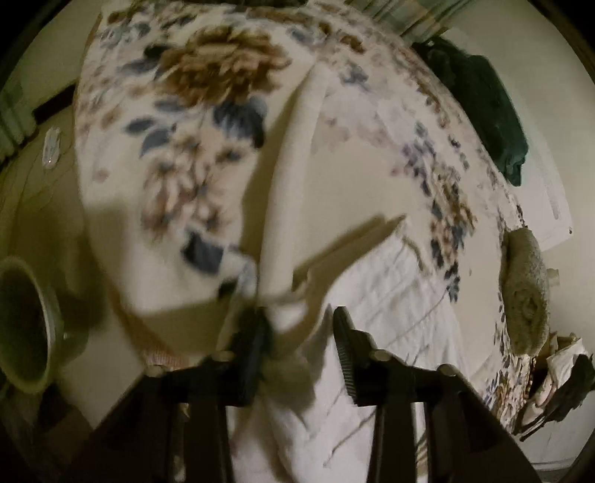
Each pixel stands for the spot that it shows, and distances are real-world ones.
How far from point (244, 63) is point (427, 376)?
329mm

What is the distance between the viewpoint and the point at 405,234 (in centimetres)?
20.7

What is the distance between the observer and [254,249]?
0.528 ft

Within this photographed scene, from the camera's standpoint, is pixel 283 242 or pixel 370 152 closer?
pixel 283 242

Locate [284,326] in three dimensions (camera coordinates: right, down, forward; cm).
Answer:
(-0.9, 4.3, 12.6)

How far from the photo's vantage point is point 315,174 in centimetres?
19.7

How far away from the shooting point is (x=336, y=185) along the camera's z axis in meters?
0.202

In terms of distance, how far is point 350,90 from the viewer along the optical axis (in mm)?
257

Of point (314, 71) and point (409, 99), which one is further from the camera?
point (409, 99)

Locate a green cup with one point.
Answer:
(26, 327)

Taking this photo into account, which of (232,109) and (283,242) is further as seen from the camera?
(232,109)

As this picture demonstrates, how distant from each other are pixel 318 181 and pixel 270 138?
0.061 metres

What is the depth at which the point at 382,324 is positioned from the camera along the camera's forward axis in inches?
7.14

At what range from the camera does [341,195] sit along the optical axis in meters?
0.201

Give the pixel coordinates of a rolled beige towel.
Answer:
(524, 294)

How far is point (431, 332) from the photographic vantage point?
0.668 ft

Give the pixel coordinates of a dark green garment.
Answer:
[483,108]

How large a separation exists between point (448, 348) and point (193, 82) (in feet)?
1.381

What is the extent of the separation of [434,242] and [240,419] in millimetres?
273

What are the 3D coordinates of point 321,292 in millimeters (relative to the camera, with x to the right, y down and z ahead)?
(14, 26, 147)

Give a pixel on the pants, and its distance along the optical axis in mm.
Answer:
(391, 297), 189 mm
